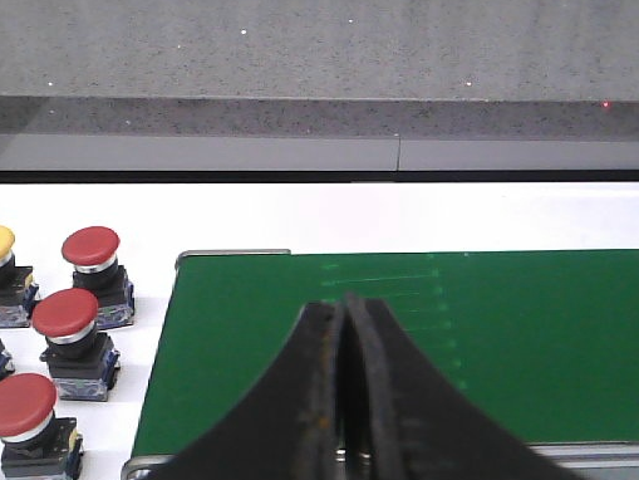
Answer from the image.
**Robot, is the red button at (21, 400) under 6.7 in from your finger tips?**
no

